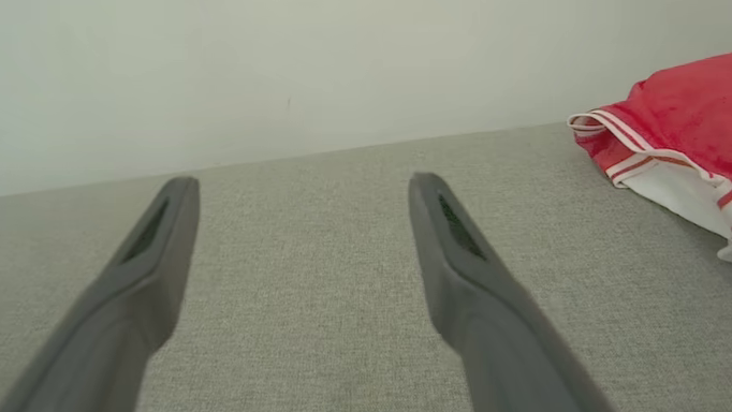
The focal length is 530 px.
With the spot at pixel [477, 269] as zero, what's the depth of the spot at pixel [369, 133]?
=> 581 millimeters.
Which is the closer of the two, the spot at pixel [568, 273] or the spot at pixel [4, 136]?
=> The spot at pixel [568, 273].
So how far away from us is the spot at pixel [92, 265] in this picture?
=> 367 millimeters.
The spot at pixel [457, 20] closer than 1300 millimeters to the lens? (Y/N)
=> Y.
what depth is the spot at pixel [279, 50] at
=> 615 millimeters.
